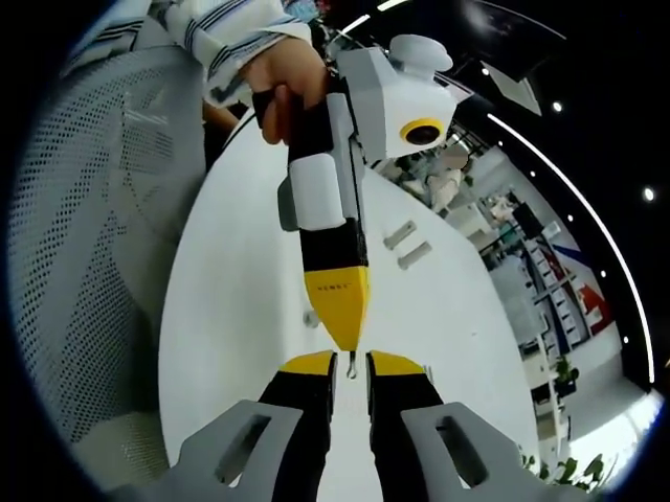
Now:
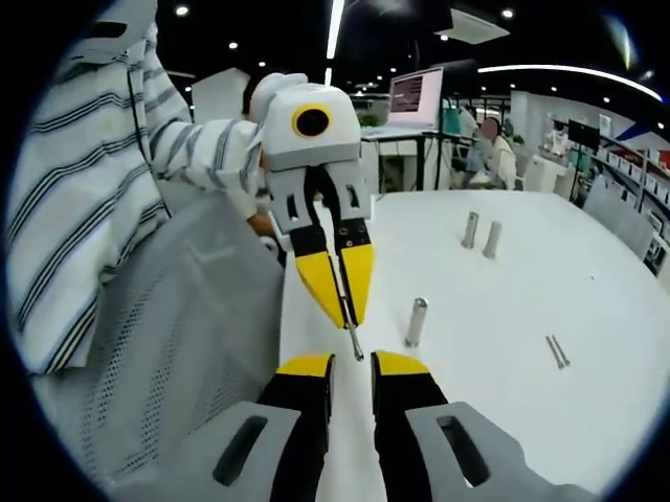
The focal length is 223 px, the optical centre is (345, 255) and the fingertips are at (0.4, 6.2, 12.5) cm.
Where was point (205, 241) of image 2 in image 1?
[147, 95]
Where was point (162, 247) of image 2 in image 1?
[100, 83]
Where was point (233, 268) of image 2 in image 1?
[154, 144]
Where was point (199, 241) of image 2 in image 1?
[140, 92]
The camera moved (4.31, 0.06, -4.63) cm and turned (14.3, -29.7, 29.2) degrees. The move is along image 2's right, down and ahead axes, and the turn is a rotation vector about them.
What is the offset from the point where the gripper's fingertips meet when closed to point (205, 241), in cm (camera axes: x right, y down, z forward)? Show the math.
Match in image 1: (147, 95)
Lens distortion: too large to triangulate
Depth: about 22.0 cm
Right of the camera: about -16.2 cm
Down from the camera: about -1.7 cm
Offset = (right, down, depth) - fingertips = (-16.2, -1.7, 22.0) - (0.4, 6.2, 12.5) = (-16.6, -7.9, 9.5) cm
If I closed now, would that point be between the fingertips? no
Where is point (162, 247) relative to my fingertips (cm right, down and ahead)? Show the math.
Match in image 1: (100, 83)
Lens distortion: too large to triangulate
Depth: about 16.5 cm
Right of the camera: about -18.2 cm
Down from the camera: about -0.8 cm
Offset = (right, down, depth) - fingertips = (-18.2, -0.8, 16.5) - (0.4, 6.2, 12.5) = (-18.6, -7.0, 4.0) cm
If I closed now, would that point be between the fingertips? no
